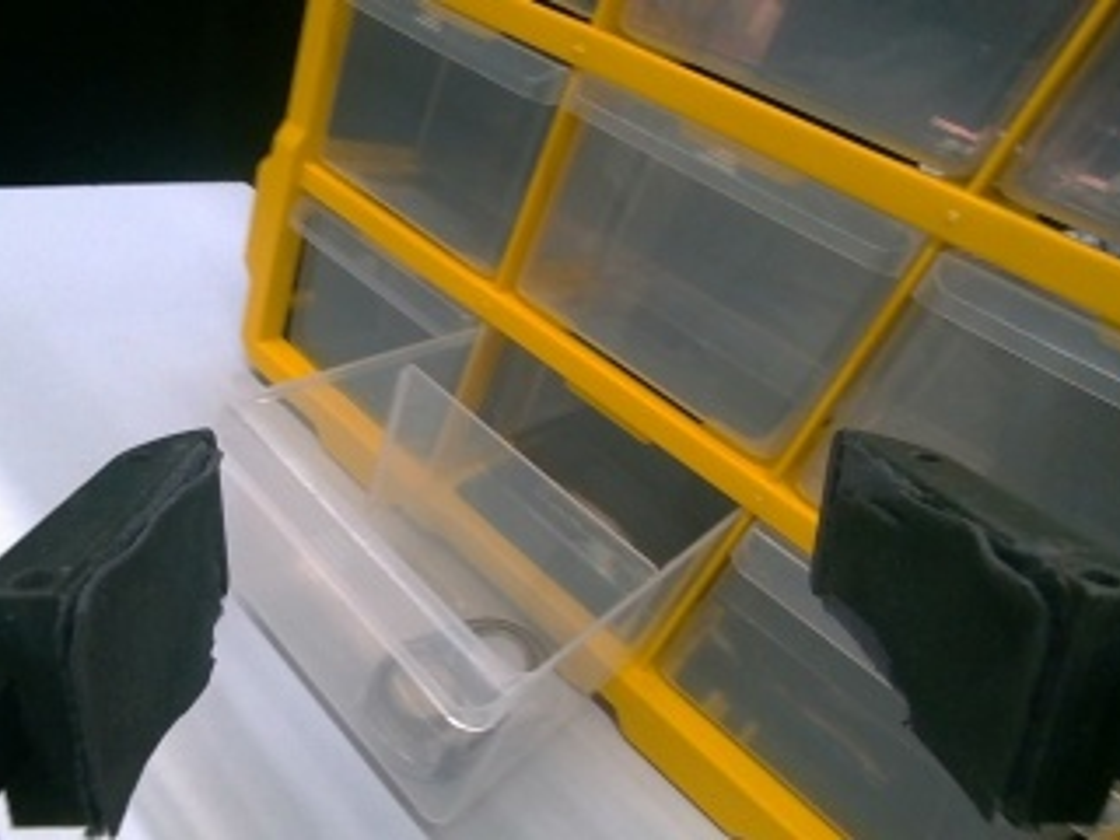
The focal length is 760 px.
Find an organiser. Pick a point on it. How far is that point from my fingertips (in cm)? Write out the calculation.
Where the fingertips would meet: at (517, 464), depth ≈ 11.2 cm
Organiser: at (712, 267), depth ≈ 23.7 cm
Ahead = object depth - fingertip depth = 23.7 - 11.2 = 12.5 cm
Right of the fingertips ≈ 7.1 cm
Down from the fingertips ≈ -5.4 cm
Distance = sqrt(ahead^2 + right^2 + down^2) = sqrt(12.5^2 + 7.1^2 + (-5.4)^2) = 15.4 cm
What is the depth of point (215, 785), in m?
0.231
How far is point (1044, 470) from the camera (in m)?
0.190
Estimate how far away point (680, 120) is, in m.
0.228
